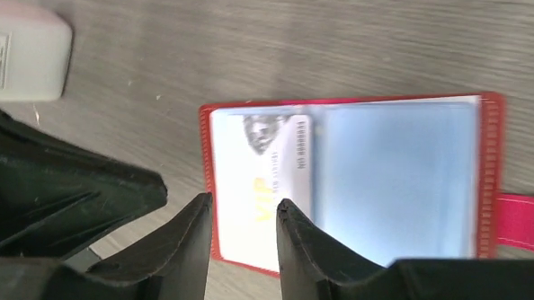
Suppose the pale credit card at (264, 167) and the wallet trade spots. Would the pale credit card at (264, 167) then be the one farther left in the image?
no
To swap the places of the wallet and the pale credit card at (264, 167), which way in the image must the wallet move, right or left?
left
